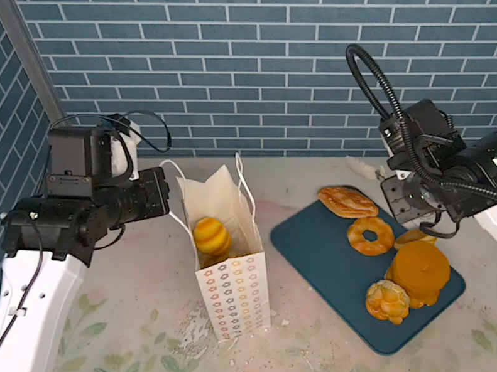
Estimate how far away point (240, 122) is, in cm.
119.5
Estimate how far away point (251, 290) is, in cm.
79.4
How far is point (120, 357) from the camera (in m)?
0.90
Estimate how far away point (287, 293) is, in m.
0.99
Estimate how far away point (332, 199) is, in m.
1.09
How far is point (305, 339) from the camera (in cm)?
92.2
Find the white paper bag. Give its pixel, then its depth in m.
(229, 261), 0.729 m
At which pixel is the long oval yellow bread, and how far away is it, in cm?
(212, 241), 89.7 cm
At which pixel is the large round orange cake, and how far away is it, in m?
(422, 268), 0.923 m
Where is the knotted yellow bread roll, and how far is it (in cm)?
(387, 300), 89.3 cm
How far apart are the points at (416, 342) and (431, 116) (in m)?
0.55
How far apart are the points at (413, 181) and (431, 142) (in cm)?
7.4
